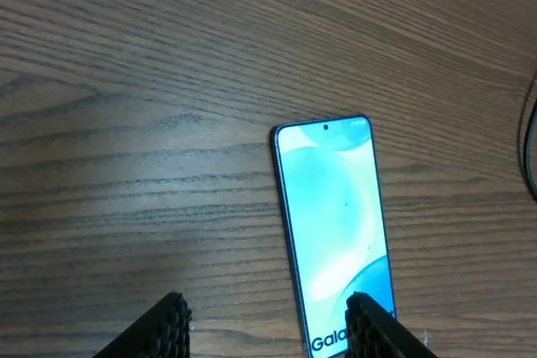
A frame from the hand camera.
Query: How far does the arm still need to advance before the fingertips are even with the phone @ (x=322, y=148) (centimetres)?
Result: 14.3 centimetres from the fingertips.
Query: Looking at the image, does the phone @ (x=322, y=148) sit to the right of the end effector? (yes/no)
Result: Yes
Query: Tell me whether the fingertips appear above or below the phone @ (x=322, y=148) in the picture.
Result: The fingertips appear below the phone @ (x=322, y=148) in the picture.
